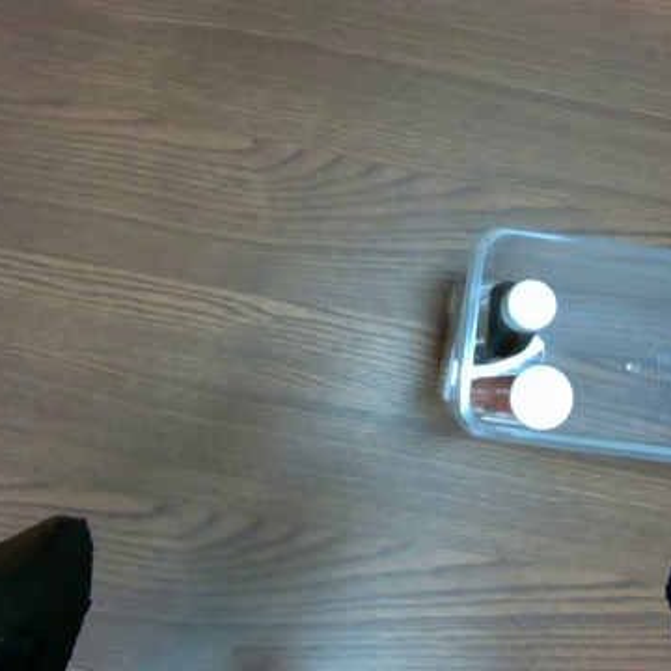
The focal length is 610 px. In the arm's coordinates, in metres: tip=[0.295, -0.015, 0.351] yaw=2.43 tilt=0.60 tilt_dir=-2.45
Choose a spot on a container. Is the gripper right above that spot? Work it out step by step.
Container: pixel (619, 343)
Going straight down, the gripper lands at: (320, 445)
Error right in the image ≈ 0.237 m
Error up in the image ≈ 0.082 m
Image right, in the arm's axes = (cos(yaw), sin(yaw)) = (cos(2.43), sin(2.43)) = (-0.757, 0.653)
Image up, in the arm's axes = (-sin(yaw), cos(yaw)) = (-0.653, -0.757)
Move = error right * image right + error up * image up = 0.237 * (-0.757, 0.653) + 0.082 * (-0.653, -0.757) = (-0.233, 0.093) m
Goal = tip + move = (0.295, -0.015) + (-0.233, 0.093) = (0.062, 0.078) m
Distance to move = sqrt((-0.233)^2 + 0.093^2) = 0.251 m
Lined up (within 0.02 m)? 0.251 >= 0.02, so no
